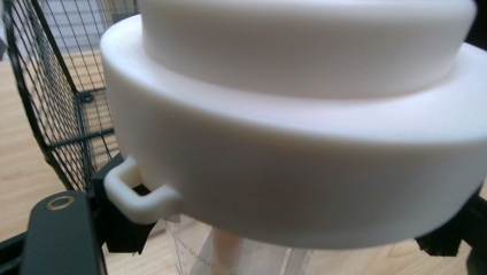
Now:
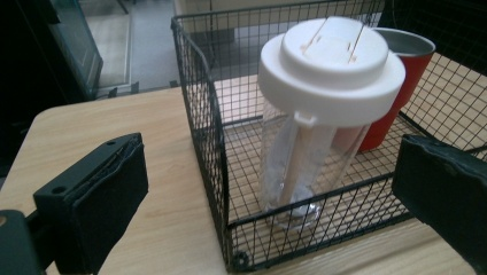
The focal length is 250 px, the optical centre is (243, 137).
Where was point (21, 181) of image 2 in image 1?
out of view
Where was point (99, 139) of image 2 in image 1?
out of view
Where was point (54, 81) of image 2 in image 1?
out of view
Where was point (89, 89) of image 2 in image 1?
out of view
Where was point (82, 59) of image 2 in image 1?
out of view
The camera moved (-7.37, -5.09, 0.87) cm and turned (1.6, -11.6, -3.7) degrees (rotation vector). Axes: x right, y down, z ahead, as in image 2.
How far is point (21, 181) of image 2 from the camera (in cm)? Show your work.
Match in image 1: out of view, so can't triangulate
Depth by eye ~ 29.8 cm
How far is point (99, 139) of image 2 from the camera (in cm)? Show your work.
Match in image 1: out of view, so can't triangulate
Depth by eye ~ 35.2 cm
